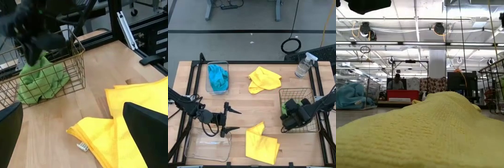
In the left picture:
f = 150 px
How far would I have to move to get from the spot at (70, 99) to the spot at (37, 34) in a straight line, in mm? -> approximately 195 millimetres
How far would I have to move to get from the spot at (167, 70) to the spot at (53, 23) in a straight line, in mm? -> approximately 770 millimetres
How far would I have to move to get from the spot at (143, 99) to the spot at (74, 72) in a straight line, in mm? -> approximately 248 millimetres
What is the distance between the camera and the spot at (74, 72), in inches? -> approximately 20.9 inches
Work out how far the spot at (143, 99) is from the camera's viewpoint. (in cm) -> approximately 36.8 centimetres
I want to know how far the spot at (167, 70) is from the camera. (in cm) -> approximately 44.2 centimetres
